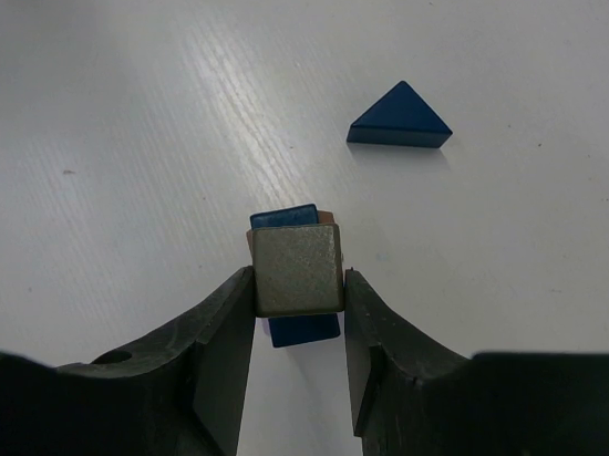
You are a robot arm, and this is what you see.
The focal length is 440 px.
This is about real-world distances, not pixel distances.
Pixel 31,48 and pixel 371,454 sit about 310 mm from each other.
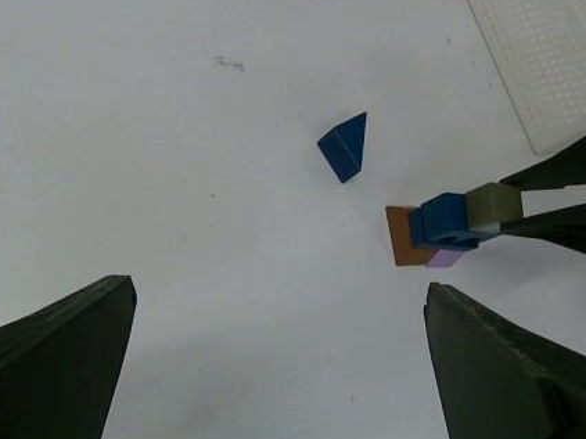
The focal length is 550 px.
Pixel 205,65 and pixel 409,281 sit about 239 mm from each other.
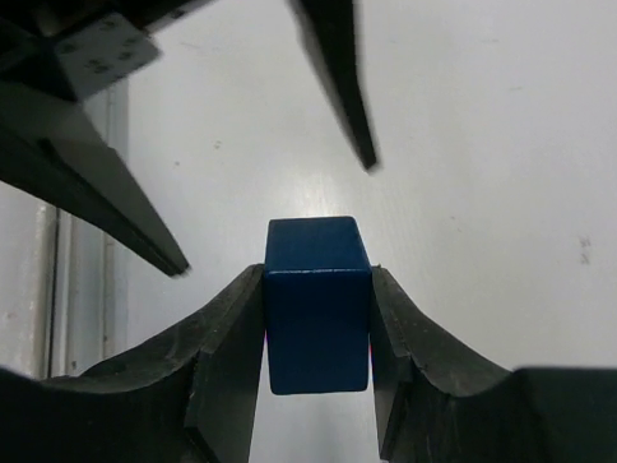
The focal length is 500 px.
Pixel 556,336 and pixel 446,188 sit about 152 mm from each other.
